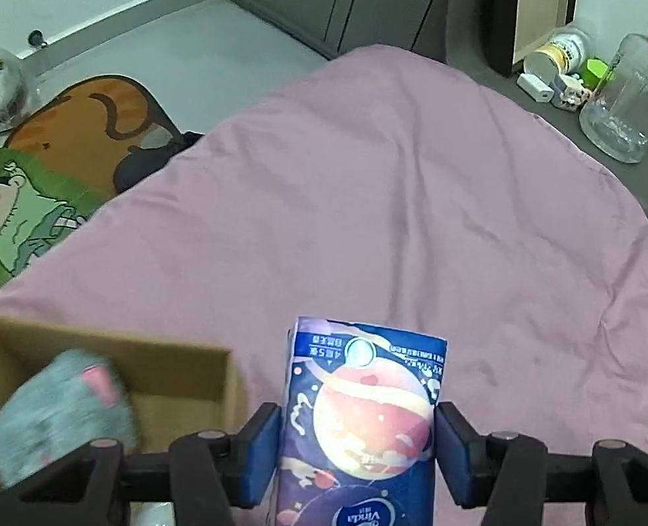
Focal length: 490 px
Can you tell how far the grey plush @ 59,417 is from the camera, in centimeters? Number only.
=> 21.8
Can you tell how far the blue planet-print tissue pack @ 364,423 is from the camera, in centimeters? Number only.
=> 13.1
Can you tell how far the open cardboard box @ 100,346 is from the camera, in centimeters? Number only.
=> 24.1
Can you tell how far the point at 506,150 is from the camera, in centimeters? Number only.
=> 48.5
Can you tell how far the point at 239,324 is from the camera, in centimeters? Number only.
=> 34.9
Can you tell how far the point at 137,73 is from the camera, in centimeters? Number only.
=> 115.7
